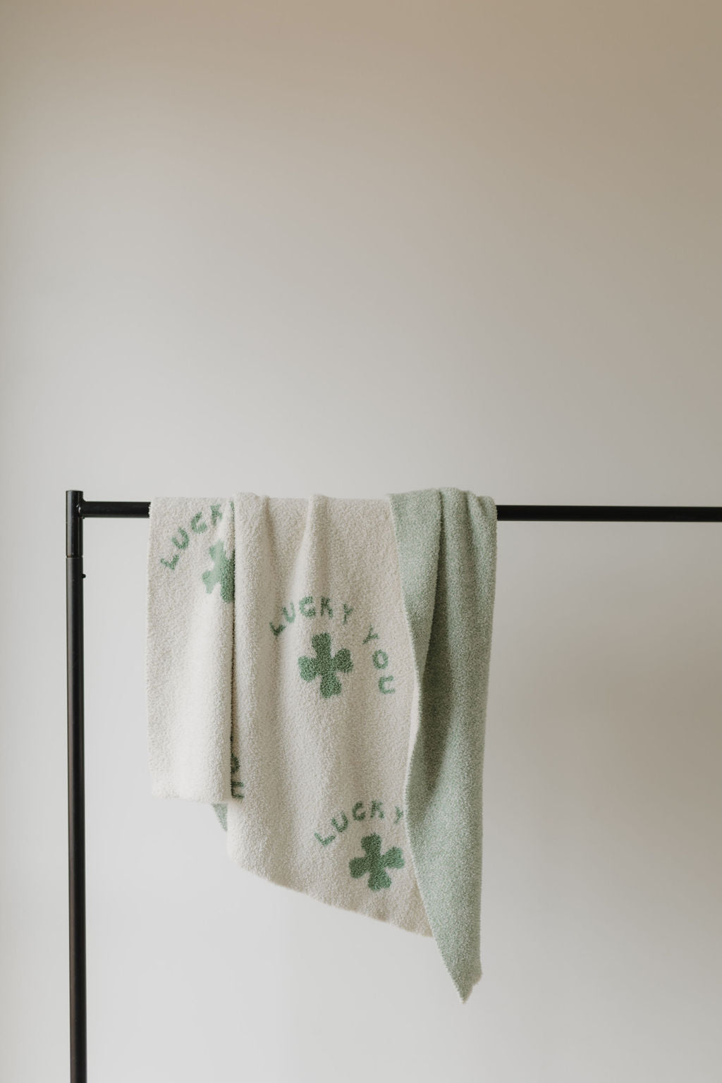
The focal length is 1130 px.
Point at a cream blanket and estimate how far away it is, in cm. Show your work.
Location: (333, 693)
Opposite edges: (251, 494), (463, 996)
Size in the image = √((463 - 251)² + (996 - 494)²) = 545 px
Physical size ≈ 65.0 cm
Depth = focal length · physical size / size in the image = 1130 · 65.0 / 545 = 134.8 cm
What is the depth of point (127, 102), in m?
1.810
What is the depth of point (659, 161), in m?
1.814
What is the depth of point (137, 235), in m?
1.816
